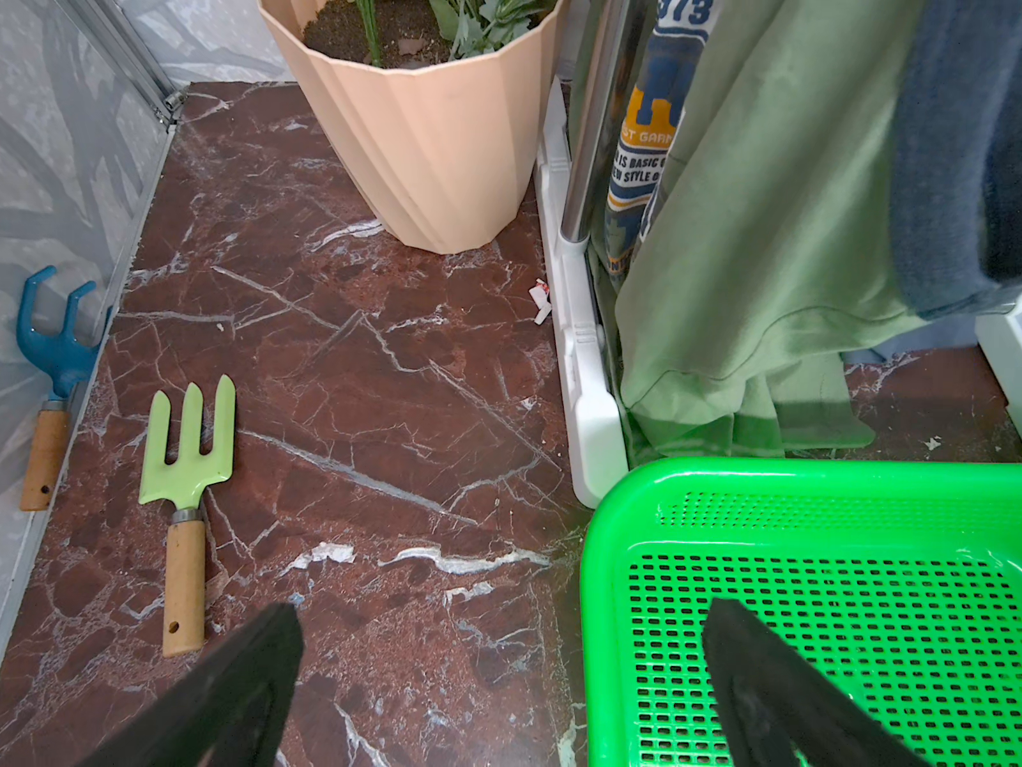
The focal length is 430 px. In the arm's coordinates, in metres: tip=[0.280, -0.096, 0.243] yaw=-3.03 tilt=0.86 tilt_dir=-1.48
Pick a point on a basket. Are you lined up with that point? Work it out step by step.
Basket: at (931, 579)
Spot straight below the gripper: (492, 586)
Gap right in the picture ≈ 0.318 m
Gap up in the picture ≈ 0.004 m
Picture right, in the arm's axes = (cos(yaw), sin(yaw)) = (cos(-3.03), sin(-3.03)) = (-0.994, -0.111)
Picture up, in the arm's axes = (-sin(yaw), cos(yaw)) = (0.111, -0.994)
Move = gap right × picture right + gap up × picture up = 0.318 × (-0.994, -0.111) + 0.004 × (0.111, -0.994) = (-0.316, -0.039) m
New position = tip + move = (0.280, -0.096) + (-0.316, -0.039) = (-0.036, -0.135) m
Distance to move = √((-0.316)² + (-0.039)²) = 0.318 m
Lined up (within 0.02 m)? 0.318 ≥ 0.02, so no
